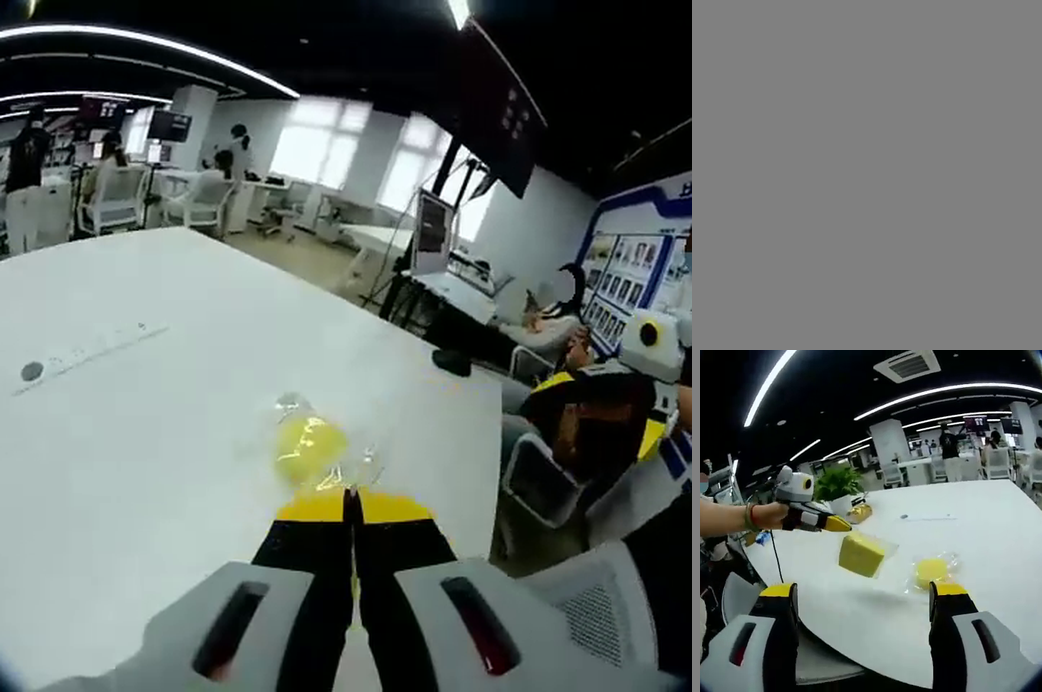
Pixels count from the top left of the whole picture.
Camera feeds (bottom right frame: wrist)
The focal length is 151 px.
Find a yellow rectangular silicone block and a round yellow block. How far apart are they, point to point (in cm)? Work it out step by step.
Yellow rectangular silicone block: at (862, 554), depth ≈ 27.5 cm
Round yellow block: at (931, 569), depth ≈ 29.8 cm
Gap in the image plane ≈ 16.3 cm
Depth gap = 29.8 − 27.5 = 2.3 cm
Distance = √(gap in the image plane² + depth gap²) = √(16.3² + 2.3²) = 16.5 cm
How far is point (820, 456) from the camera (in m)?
5.26
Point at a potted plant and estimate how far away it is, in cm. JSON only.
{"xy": [837, 482], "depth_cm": 89.4}
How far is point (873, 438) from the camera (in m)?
5.07
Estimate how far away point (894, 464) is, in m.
3.35
